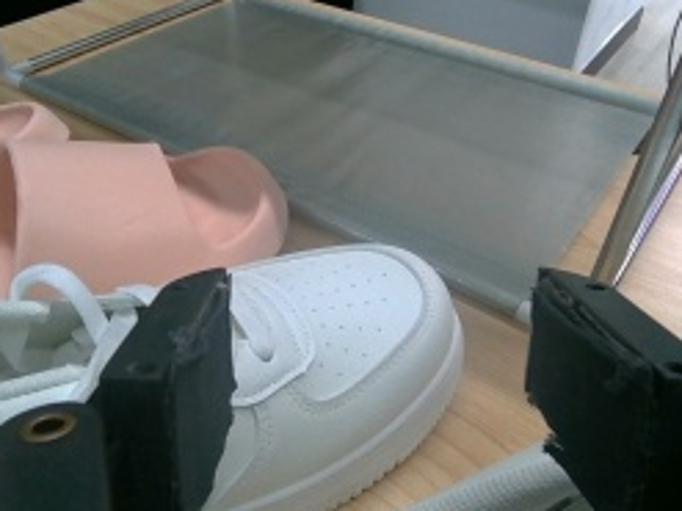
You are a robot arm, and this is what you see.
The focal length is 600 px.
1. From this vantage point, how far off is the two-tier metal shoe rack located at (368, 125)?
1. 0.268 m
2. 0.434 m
2
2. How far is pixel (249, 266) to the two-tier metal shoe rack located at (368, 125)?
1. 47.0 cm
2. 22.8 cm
2
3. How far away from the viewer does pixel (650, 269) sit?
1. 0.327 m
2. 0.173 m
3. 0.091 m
1
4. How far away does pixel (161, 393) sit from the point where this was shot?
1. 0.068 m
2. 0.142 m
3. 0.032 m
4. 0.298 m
1
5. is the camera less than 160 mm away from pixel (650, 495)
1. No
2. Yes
2
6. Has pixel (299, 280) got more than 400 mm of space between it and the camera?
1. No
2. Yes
1
